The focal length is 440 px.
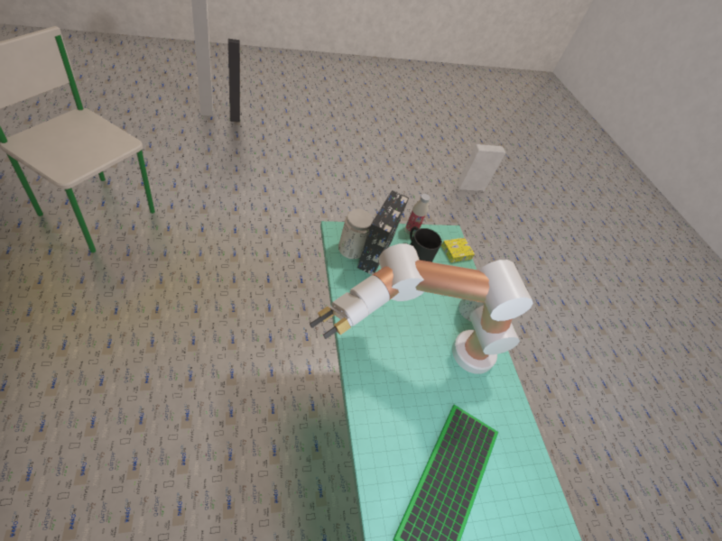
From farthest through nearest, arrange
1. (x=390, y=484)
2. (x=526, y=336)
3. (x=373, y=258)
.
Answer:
1. (x=526, y=336)
2. (x=373, y=258)
3. (x=390, y=484)

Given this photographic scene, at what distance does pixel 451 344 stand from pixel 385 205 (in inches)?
17.79

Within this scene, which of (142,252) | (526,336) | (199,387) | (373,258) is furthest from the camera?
(526,336)

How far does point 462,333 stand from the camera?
127.8 centimetres

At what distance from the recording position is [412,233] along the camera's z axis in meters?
1.524

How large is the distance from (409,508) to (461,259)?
2.634ft

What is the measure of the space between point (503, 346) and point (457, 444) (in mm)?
273

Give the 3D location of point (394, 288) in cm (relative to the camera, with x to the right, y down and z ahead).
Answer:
(7.9, 4.3, 103.3)

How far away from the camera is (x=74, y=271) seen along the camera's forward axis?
2154 millimetres

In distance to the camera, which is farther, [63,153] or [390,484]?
[63,153]

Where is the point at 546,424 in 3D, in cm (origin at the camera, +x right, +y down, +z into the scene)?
(91.3, 75.8, 217.5)

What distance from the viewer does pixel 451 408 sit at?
115.4 centimetres

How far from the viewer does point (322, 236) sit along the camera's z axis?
57.44 inches

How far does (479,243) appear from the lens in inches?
113.30

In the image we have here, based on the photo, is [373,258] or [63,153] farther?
[63,153]

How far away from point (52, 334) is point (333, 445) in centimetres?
132.8

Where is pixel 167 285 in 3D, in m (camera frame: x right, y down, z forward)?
(-0.970, 0.075, 2.214)

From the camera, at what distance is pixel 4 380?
1.790 m

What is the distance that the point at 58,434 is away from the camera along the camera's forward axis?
67.45 inches

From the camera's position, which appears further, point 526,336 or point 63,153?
point 526,336

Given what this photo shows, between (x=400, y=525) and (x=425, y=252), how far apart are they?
0.753m

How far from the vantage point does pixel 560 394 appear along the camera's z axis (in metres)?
2.298

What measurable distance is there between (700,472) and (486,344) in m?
1.912
